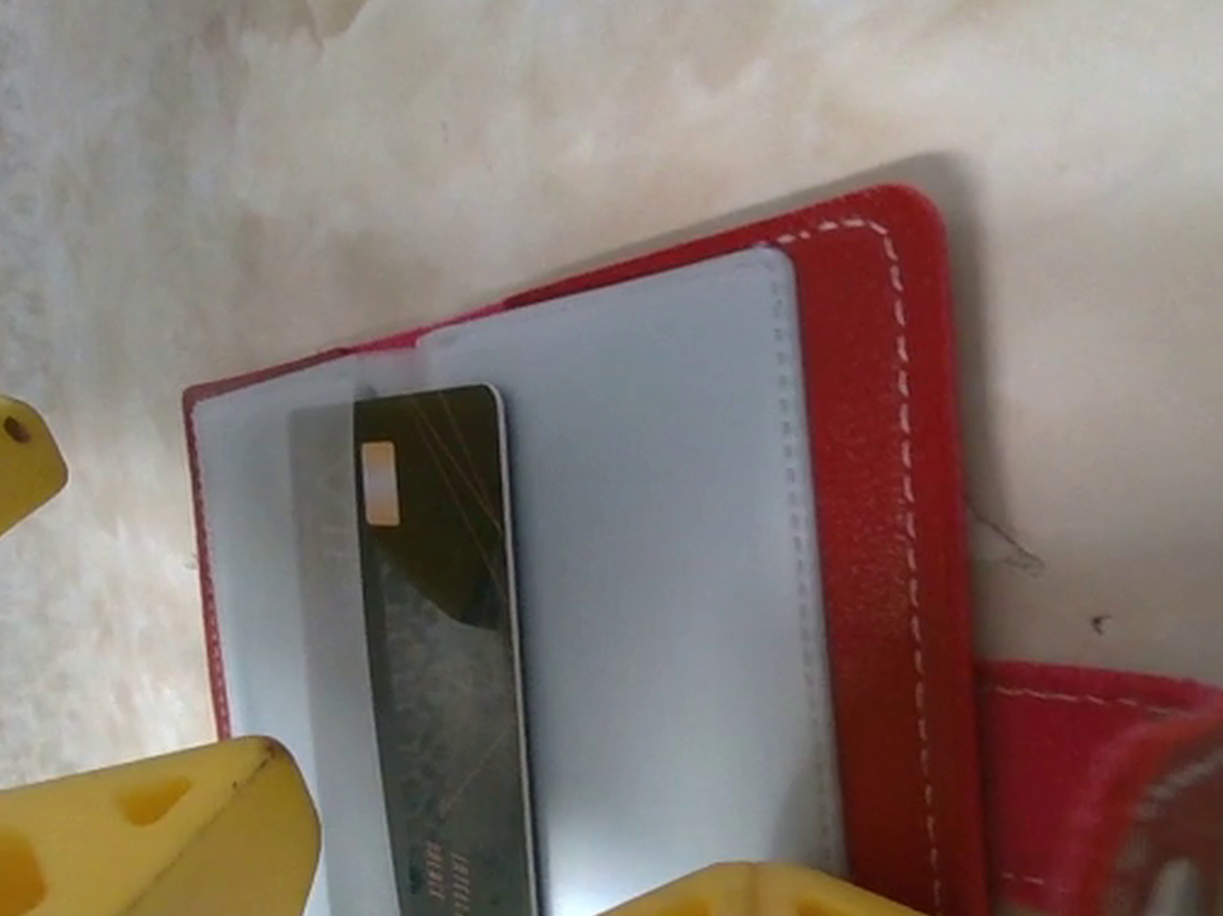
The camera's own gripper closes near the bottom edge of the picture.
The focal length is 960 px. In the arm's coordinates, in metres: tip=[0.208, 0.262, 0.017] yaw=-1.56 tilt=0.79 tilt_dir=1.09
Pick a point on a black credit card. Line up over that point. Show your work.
Black credit card: at (442, 620)
Spot straight below the gripper: (813, 884)
Offset right in the picture ≈ -0.051 m
Offset up in the picture ≈ 0.023 m
Picture right, in the arm's axes = (cos(yaw), sin(yaw)) = (cos(-1.56), sin(-1.56)) = (0.011, -1.000)
Picture up, in the arm's axes = (-sin(yaw), cos(yaw)) = (1.000, 0.011)
Move = offset right × picture right + offset up × picture up = -0.051 × (0.011, -1.000) + 0.023 × (1.000, 0.011) = (0.022, 0.051) m
Target = tip + move = (0.208, 0.262) + (0.022, 0.051) = (0.230, 0.313) m
Distance to move = √(0.022² + 0.051²) = 0.056 m
Lined up before moving (within 0.02 m)? 0.056 ≥ 0.02, so no
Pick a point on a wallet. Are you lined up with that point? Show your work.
Wallet: at (756, 680)
Spot straight below the gripper: (813, 884)
Offset right in the picture ≈ -0.001 m
Offset up in the picture ≈ 0.022 m
Picture right, in the arm's axes = (cos(yaw), sin(yaw)) = (cos(-1.56), sin(-1.56)) = (0.011, -1.000)
Picture up, in the arm's axes = (-sin(yaw), cos(yaw)) = (1.000, 0.011)
Move = offset right × picture right + offset up × picture up = -0.001 × (0.011, -1.000) + 0.022 × (1.000, 0.011) = (0.022, 0.001) m
Target = tip + move = (0.208, 0.262) + (0.022, 0.001) = (0.230, 0.263) m
Distance to move = √(0.022² + 0.001²) = 0.022 m
Lined up (within 0.02 m)? 0.022 ≥ 0.02, so no
